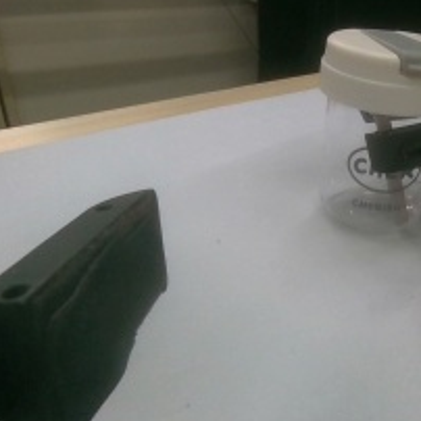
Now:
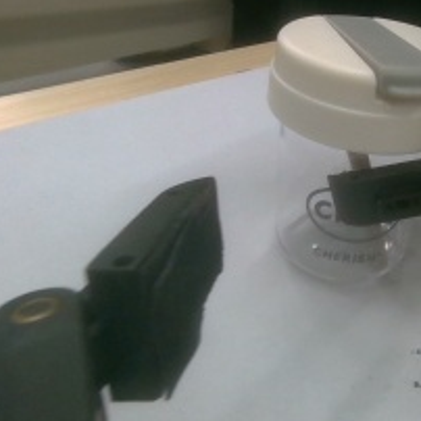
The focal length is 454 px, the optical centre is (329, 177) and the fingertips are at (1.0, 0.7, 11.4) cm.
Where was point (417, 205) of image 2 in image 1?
out of view
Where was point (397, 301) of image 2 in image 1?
[417, 246]
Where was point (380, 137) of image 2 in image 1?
[403, 102]
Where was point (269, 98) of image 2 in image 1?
[320, 84]
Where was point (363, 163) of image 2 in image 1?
[390, 127]
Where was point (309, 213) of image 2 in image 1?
[349, 170]
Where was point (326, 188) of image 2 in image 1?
[363, 147]
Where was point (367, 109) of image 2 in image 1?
[394, 82]
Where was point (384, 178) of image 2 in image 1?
[407, 132]
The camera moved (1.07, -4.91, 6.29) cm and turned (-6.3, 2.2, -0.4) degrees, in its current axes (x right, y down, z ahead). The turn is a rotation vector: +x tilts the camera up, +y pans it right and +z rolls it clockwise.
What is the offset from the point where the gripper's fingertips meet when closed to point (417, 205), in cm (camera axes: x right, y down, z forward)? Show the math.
In image 1: out of view, so can't triangulate
Depth ~ 17.3 cm
Right of the camera = (x - centre x) * depth / focal length = (417 - 329) * 17.3 / 454 = 3.4 cm
Down from the camera = (y - centre y) * depth / focal length = (205 - 177) * 17.3 / 454 = 1.1 cm
From the fingertips = (right, down, depth) - fingertips = (3.4, 1.1, 17.3) - (1.0, 0.7, 11.4) = (2.4, 0.4, 5.9) cm
Between the fingers? no
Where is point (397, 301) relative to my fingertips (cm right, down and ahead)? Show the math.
In image 1: (417, 246)
Lens distortion: small
Corrected for the turn = (417, 246) rotated by (6.3, -2.2, 0.4) degrees = (398, 196)
Shift in y = 196 - 301 = -105 px
Pixels from centre = 196 - 177 = 19 px
Depth = (focal length * move down - pixels from centre * move ahead) / shift = (454 * (-4.91) - 19 * 6.29) / (-105) = (-2229.14 - 119.51) / (-105) = -2348.65 / (-105) = 22.4 cm
Right of the camera = (x - centre x) * depth / focal length = (397 - 329) * 22.4 / 454 = 3.4 cm
Down from the camera = (y - centre y) * depth / focal length = (301 - 177) * 22.4 / 454 = 6.1 cm
From the fingertips = (right, down, depth) - fingertips = (3.4, 6.1, 22.4) - (1.0, 0.7, 11.4) = (2.4, 5.4, 11.0) cm
Between the fingers? no
